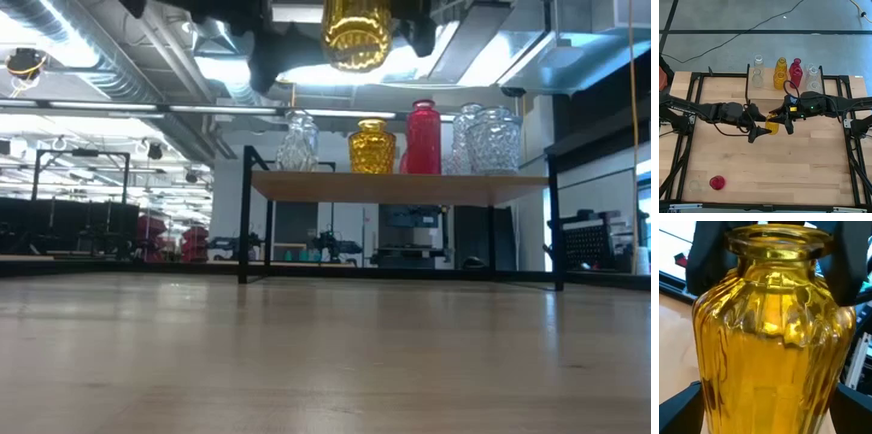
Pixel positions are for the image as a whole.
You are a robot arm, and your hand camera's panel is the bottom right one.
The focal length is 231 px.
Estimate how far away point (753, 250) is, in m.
0.069
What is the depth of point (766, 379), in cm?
7.4
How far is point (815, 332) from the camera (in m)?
0.069
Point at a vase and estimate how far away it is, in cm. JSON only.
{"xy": [763, 356], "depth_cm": 7.0}
